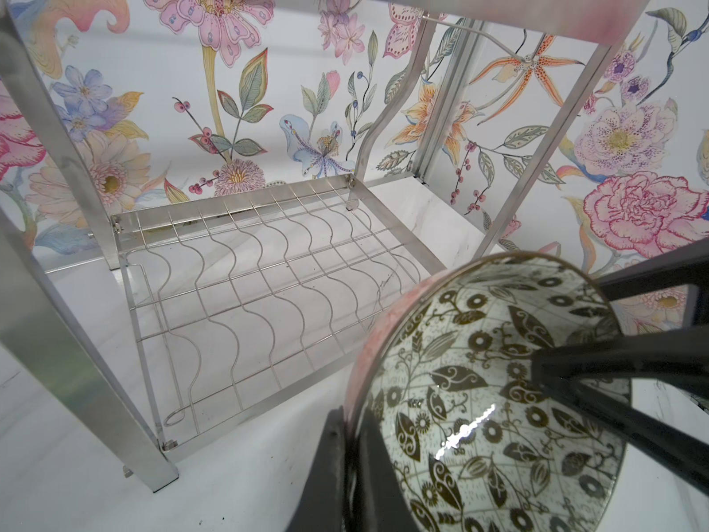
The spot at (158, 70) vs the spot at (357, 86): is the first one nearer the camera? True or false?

true

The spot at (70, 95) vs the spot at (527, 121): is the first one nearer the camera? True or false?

true

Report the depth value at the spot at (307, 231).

51.0 centimeters

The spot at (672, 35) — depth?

40.9 centimeters

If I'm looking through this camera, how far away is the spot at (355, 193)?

54.9 centimeters

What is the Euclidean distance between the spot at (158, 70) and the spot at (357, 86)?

32.3 centimeters

